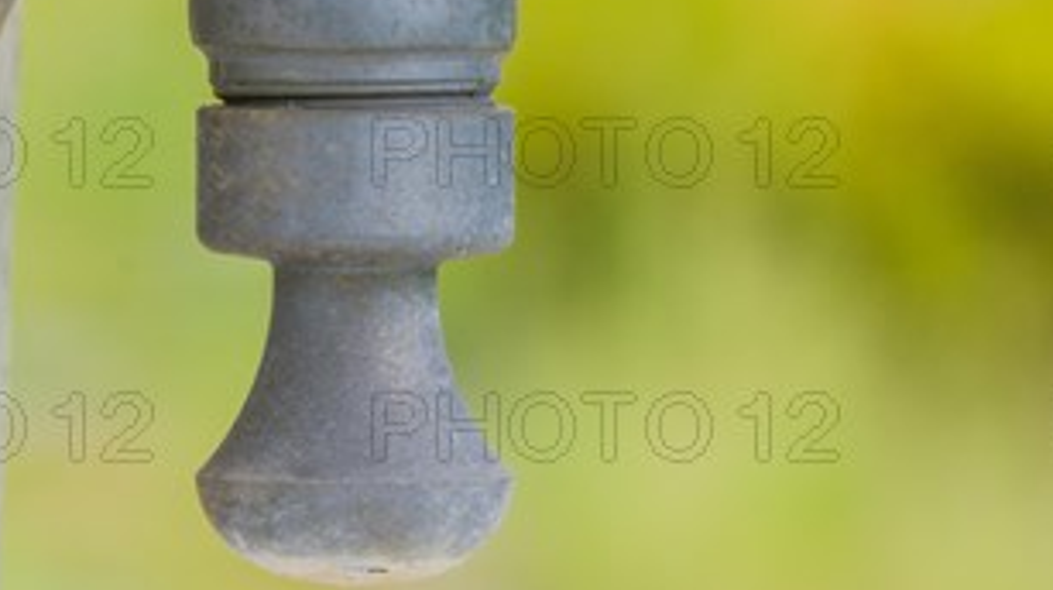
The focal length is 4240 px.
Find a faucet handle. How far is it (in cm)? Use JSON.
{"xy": [355, 331], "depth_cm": 38.3}
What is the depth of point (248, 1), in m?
0.382
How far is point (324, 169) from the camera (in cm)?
37.5
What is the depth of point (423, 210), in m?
0.378
